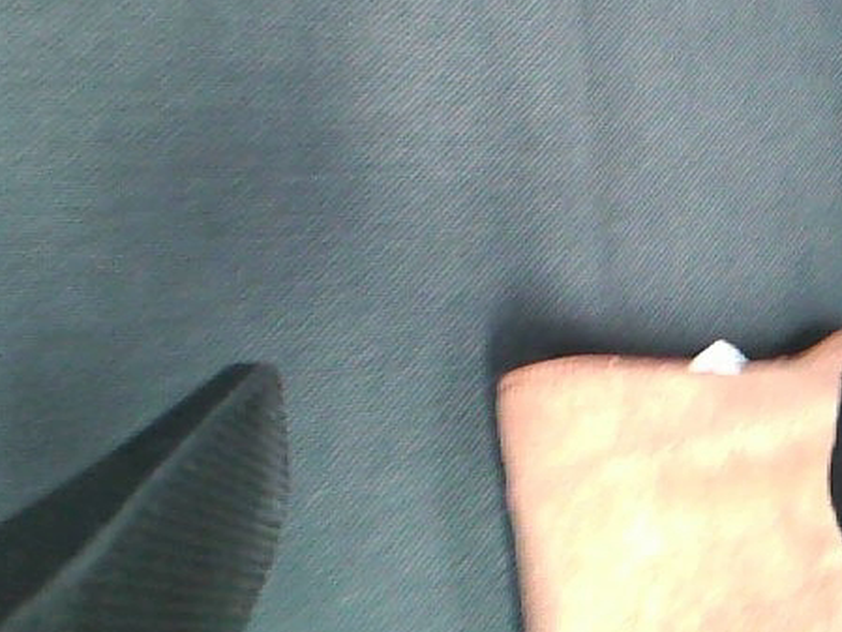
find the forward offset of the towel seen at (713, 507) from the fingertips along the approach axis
approximately 14.6 centimeters
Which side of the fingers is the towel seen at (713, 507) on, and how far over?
5.3 centimeters right
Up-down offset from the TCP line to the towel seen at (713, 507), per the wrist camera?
13.6 centimeters down
